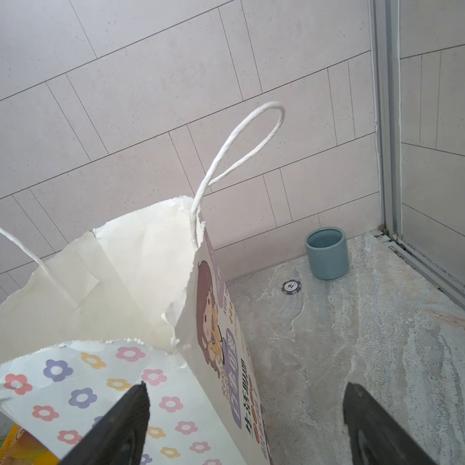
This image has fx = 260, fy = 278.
To push the blue-grey cup off the nearer of the photo's left and right edges, which side of it do I poke, left or right? Answer in JSON.
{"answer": "left"}
Which way should the gripper drift, right or left, to bump into the blue-grey cup? Answer in JSON.
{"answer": "right"}
